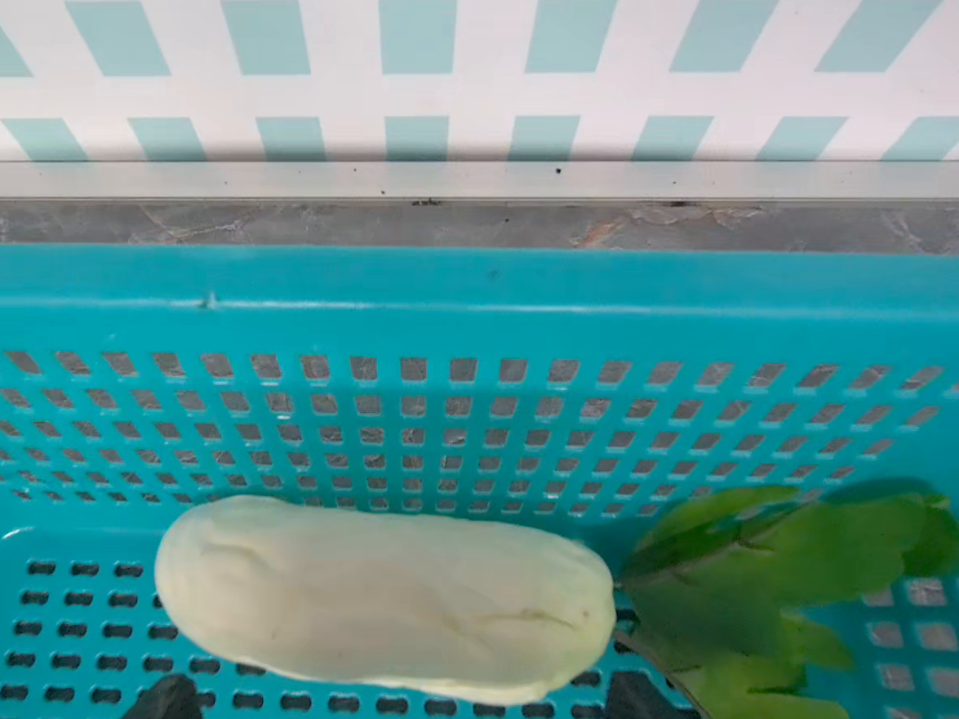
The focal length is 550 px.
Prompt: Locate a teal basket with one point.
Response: (394, 306)

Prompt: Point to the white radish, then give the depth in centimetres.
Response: (379, 603), 13.6 cm

